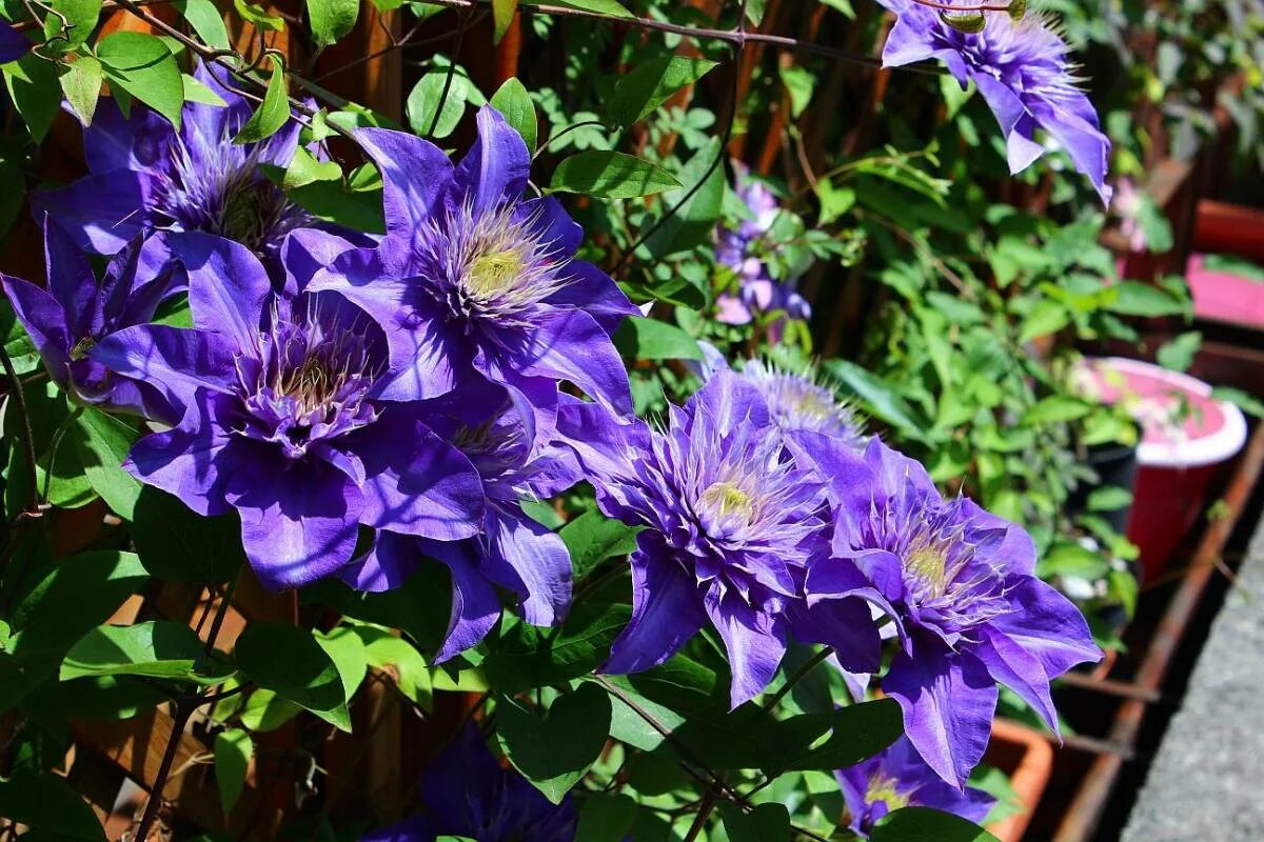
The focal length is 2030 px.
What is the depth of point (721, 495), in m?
0.737
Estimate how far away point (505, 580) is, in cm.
72.4
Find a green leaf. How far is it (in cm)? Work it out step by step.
Pixel: (139, 653)
Endpoints: (65, 654), (222, 670)
Apparent size = sqrt((222 - 65)^2 + (670 - 654)^2) = 158 px
Real size: about 5.5 cm
Distance = focal length * real size / apparent size = 2030 * 5.5 / 158 = 70.7 cm
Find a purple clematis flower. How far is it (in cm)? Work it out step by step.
Pixel: (289, 423)
Endpoints: (175, 248), (467, 537)
Apparent size = sqrt((467 - 175)^2 + (537 - 248)^2) = 411 px
Real size: about 13.8 cm
Distance = focal length * real size / apparent size = 2030 * 13.8 / 411 = 68.2 cm
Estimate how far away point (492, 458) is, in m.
0.728
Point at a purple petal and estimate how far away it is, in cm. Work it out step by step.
Pixel: (944, 708)
Endpoints: (921, 646), (968, 777)
Apparent size = sqrt((968 - 921)^2 + (777 - 646)^2) = 139 px
Real size: about 4.9 cm
Distance = focal length * real size / apparent size = 2030 * 4.9 / 139 = 71.6 cm
